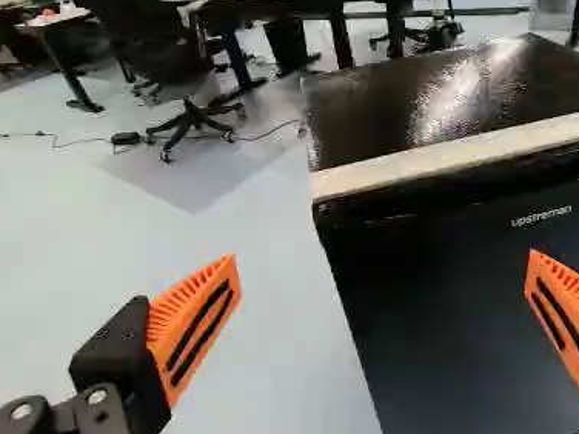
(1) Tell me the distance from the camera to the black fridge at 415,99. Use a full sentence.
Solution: The black fridge at 415,99 appears at a camera distance of 0.49m.
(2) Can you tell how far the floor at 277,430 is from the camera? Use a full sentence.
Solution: Along the camera's viewing axis, the floor at 277,430 is 1.03m out.
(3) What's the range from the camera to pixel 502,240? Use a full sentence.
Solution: The estimated depth of pixel 502,240 from the camera is 0.37m.
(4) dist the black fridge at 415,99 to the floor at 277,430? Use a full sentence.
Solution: Taking depth into account, the black fridge at 415,99 and the floor at 277,430 are 0.92m apart.
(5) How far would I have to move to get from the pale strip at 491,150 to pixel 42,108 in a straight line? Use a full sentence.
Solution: Going straight from the pale strip at 491,150 to pixel 42,108 covers 4.98m.
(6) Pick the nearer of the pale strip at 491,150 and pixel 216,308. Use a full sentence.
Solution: Comparing the pale strip at 491,150 with pixel 216,308, the nearer to the camera is pixel 216,308.
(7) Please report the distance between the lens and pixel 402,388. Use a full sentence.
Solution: In camera coordinates, pixel 402,388 has a depth of 0.54m.
